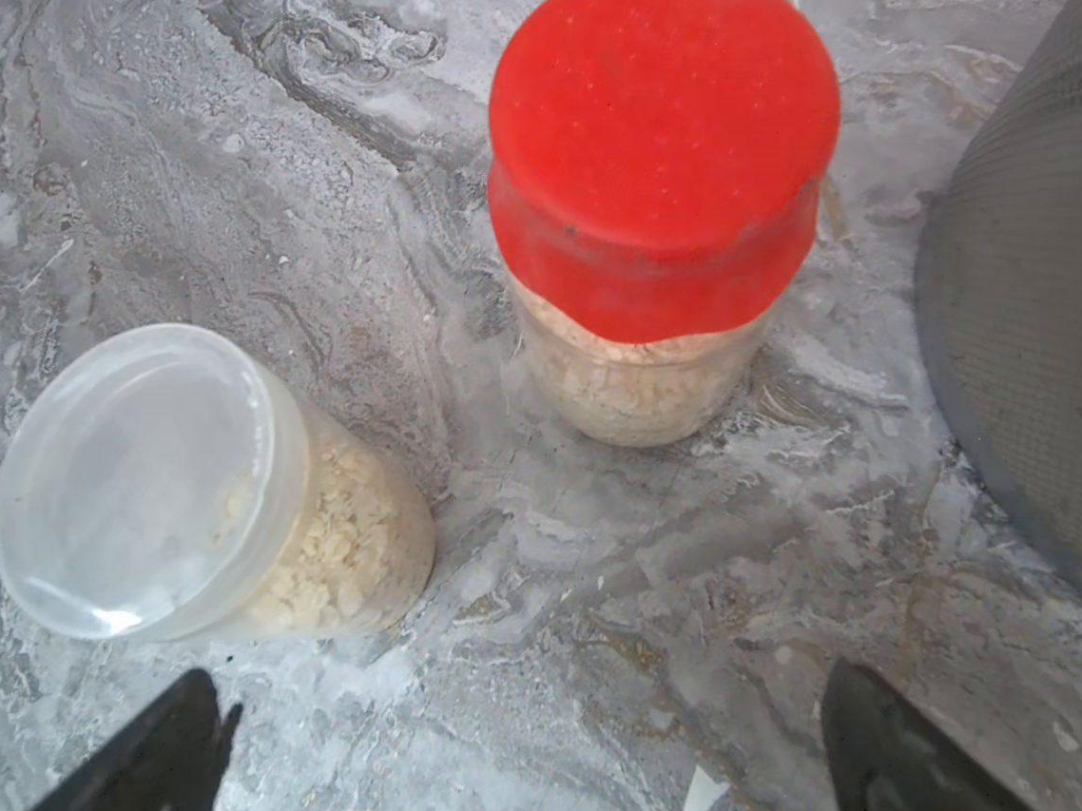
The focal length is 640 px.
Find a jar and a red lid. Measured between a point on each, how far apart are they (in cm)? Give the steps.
Jar: at (191, 507), depth ≈ 11.4 cm
Red lid: at (666, 95), depth ≈ 11.8 cm
Gap in the image plane ≈ 11.1 cm
Depth gap = 11.8 − 11.4 = 0.4 cm
Distance = √(gap in the image plane² + depth gap²) = √(11.1² + 0.4²) = 11.1 cm
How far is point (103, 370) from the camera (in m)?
0.125
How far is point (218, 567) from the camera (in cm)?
10.9
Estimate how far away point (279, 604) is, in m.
0.140
